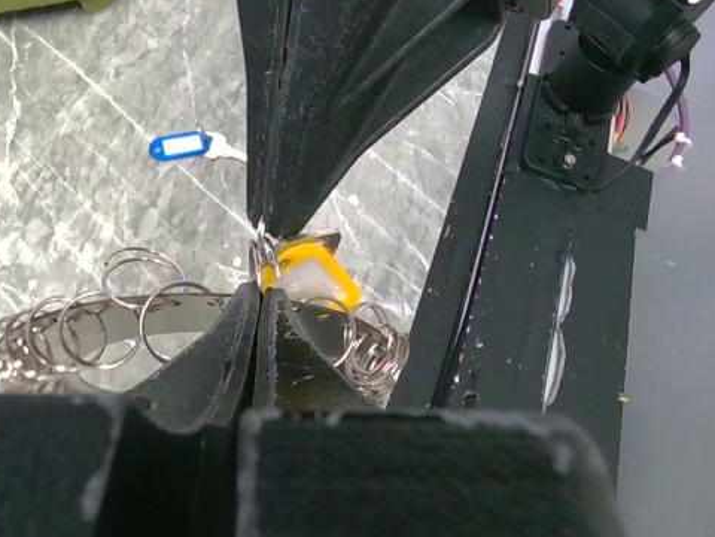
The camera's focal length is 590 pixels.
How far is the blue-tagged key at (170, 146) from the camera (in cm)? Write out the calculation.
Actual size ≈ 5.0 cm
Edges: (149, 150), (211, 141)
Apparent size = √((211 - 149)² + (150 - 141)²) = 63 px
Distance from the camera = focal length · actual size / apparent size = 590 · 5.0 / 63 = 46.8 cm
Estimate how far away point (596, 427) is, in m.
0.391
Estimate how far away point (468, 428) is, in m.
0.033
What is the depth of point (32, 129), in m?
0.464
